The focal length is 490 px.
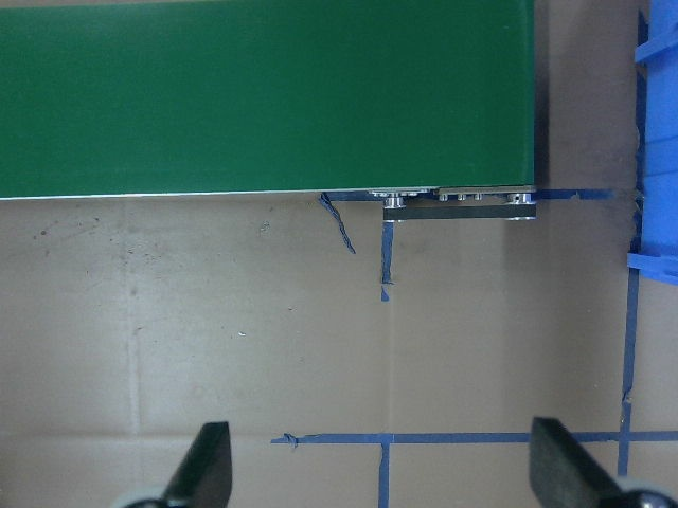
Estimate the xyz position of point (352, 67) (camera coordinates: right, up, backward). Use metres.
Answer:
(0.009, 0.148, -0.390)

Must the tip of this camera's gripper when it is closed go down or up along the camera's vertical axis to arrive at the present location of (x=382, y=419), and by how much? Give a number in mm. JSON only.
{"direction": "down", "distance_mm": 105}

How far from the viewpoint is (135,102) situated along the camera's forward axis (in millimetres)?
392

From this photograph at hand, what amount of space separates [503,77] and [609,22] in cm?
15.2

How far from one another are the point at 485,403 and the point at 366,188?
24.8 centimetres

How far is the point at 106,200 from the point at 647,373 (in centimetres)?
54.7

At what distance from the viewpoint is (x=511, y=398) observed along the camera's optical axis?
1.578 ft

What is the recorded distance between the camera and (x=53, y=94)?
392 mm

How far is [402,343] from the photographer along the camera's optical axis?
477 millimetres

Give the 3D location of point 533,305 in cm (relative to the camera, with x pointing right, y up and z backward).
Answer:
(18.5, -4.9, -47.3)

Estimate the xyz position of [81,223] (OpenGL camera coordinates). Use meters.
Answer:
(-0.247, 0.029, -0.468)

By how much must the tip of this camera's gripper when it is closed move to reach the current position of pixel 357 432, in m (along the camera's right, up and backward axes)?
(0.004, -0.118, -0.324)

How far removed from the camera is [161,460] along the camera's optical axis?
0.488 metres

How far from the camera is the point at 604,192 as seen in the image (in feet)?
1.522

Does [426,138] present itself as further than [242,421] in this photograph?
No

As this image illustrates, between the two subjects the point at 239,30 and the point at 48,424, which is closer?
the point at 239,30

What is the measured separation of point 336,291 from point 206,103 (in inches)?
8.03

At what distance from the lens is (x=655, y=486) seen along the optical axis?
488 mm

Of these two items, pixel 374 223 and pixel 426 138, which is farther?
pixel 374 223

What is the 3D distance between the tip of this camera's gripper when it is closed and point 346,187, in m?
0.261

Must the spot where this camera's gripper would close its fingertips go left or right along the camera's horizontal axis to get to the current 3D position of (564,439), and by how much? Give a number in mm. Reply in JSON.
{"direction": "right", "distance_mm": 46}

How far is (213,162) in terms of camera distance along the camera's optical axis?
0.395 metres

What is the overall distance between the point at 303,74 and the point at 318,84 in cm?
1.4

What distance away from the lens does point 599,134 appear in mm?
459

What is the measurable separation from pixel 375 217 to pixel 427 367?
0.155 metres
